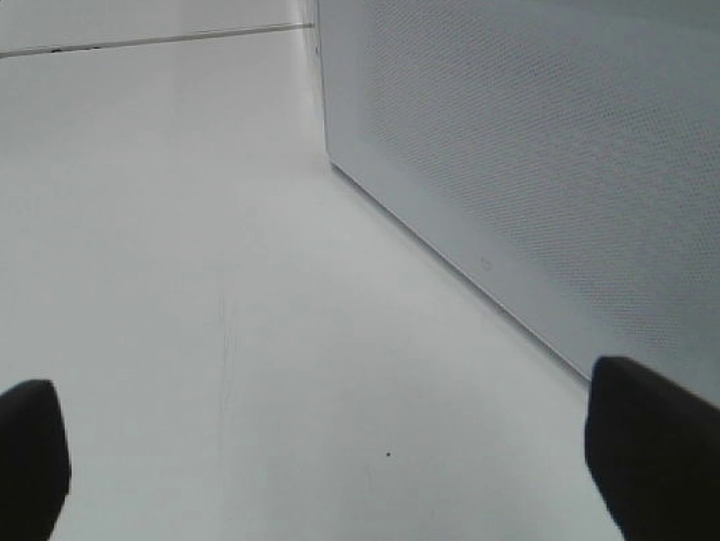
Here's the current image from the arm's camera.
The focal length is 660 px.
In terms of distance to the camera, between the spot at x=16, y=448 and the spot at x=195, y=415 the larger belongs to the spot at x=195, y=415.
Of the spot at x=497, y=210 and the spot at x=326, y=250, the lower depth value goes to the spot at x=497, y=210.
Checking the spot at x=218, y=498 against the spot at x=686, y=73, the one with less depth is the spot at x=686, y=73.
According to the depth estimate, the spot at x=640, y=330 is 34.8 centimeters from the camera.
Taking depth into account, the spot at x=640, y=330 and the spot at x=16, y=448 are 31.4 centimeters apart.
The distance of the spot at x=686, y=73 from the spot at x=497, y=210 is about 14.6 centimeters.
